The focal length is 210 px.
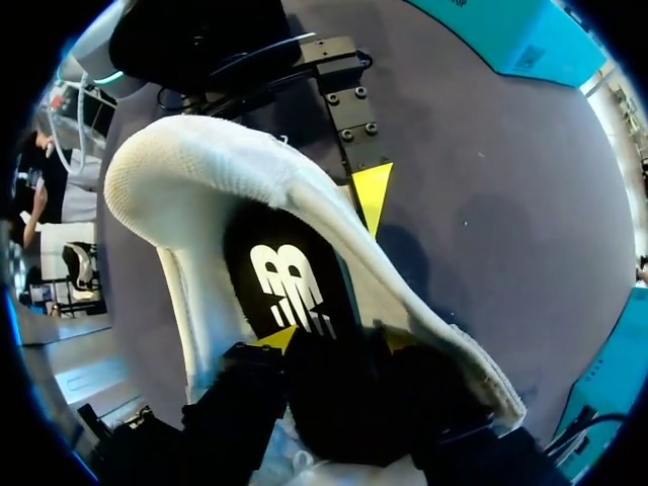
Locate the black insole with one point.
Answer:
(289, 289)

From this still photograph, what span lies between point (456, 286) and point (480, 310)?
1.18 inches

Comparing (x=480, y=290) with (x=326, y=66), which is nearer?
(x=326, y=66)

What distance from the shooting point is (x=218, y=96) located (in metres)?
0.075

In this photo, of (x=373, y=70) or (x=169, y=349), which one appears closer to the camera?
(x=373, y=70)

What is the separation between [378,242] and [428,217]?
1.52 inches

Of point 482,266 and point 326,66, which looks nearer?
point 326,66

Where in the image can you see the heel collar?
[204, 163]

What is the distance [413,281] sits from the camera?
0.133 metres

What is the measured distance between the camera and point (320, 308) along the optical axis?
0.093m

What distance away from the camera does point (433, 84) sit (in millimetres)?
130

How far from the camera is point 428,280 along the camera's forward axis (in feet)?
0.431

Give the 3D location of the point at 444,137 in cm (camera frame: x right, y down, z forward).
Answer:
(8.0, -8.4, 13.0)

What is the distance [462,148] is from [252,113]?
0.175 m

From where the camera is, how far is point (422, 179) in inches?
5.20

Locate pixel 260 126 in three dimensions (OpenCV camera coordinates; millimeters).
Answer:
(-65, -102, 148)

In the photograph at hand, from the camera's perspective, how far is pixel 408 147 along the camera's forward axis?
0.438 ft

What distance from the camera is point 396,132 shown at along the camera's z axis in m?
0.134

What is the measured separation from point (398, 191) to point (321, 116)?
0.083 m
